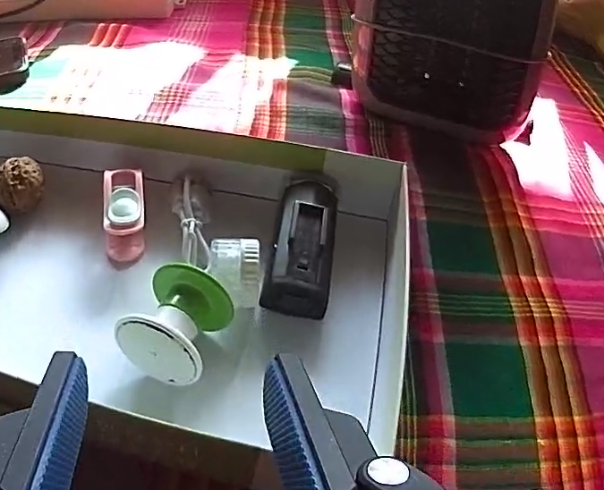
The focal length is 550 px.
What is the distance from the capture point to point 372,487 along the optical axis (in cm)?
8.0

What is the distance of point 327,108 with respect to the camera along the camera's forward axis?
0.345 meters

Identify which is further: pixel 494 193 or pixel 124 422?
pixel 494 193

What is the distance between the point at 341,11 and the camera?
48.6 cm

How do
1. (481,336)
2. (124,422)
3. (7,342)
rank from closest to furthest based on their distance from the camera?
(124,422)
(7,342)
(481,336)

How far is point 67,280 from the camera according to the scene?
0.220 metres

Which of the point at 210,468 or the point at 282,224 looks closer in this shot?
the point at 210,468

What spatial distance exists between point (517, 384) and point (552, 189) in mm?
149

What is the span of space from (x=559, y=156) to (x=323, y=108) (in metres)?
0.165

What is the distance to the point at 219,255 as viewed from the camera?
0.208 m

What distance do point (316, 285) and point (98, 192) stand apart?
4.92 inches

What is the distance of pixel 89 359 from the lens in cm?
19.5

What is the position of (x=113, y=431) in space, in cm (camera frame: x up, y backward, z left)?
(-5.8, -15.6, 5.6)

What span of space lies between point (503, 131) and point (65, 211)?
0.252m

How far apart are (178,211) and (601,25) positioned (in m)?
0.493

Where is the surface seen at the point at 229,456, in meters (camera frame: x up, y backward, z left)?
(-0.061, -0.150, 0.019)

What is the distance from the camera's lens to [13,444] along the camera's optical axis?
3.10 inches

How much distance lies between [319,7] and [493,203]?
0.289m

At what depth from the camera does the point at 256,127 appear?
1.055ft

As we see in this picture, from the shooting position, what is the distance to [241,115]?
0.328 metres

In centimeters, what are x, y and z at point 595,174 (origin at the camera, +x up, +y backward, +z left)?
(4.4, -33.3, -20.1)

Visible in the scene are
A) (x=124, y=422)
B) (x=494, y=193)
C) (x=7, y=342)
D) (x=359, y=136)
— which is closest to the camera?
(x=124, y=422)

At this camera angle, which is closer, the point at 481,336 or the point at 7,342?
the point at 7,342
